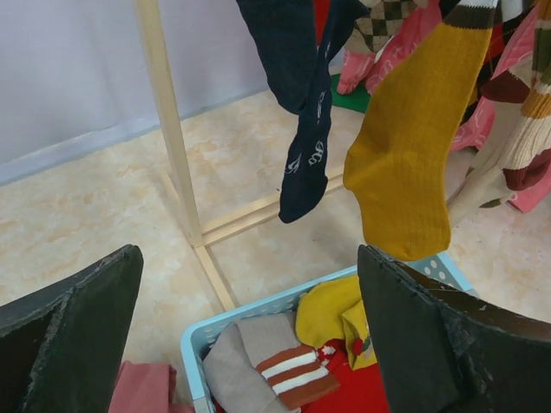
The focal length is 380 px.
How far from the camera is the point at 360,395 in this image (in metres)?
0.376

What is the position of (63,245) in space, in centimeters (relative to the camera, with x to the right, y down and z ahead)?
(-29.0, 5.4, 49.1)

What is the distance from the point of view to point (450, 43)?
0.799ft

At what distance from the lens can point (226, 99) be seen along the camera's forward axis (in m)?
0.703

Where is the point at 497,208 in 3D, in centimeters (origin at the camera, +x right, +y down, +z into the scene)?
(32.4, 0.3, 57.1)

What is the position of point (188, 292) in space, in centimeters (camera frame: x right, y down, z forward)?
(-10.9, 10.8, 46.4)

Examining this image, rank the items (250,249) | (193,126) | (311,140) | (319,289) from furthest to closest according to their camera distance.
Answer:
1. (193,126)
2. (250,249)
3. (319,289)
4. (311,140)

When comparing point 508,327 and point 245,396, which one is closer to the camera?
point 508,327

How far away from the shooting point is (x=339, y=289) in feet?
1.305

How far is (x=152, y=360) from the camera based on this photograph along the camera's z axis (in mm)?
413

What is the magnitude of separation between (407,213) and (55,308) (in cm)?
31.9

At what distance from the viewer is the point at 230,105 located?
683mm

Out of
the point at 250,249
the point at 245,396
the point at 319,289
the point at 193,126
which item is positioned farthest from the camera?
the point at 193,126

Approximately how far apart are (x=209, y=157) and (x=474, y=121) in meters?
0.389

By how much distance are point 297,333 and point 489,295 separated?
0.873ft

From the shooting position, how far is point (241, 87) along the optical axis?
71.3cm

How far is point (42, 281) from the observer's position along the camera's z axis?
0.459 metres

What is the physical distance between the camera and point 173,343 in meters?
0.426

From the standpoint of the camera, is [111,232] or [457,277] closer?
[457,277]

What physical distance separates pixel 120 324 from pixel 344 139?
1.863 feet

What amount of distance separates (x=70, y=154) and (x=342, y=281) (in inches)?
18.94

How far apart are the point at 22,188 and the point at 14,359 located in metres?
0.589

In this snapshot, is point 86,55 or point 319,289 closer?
point 319,289
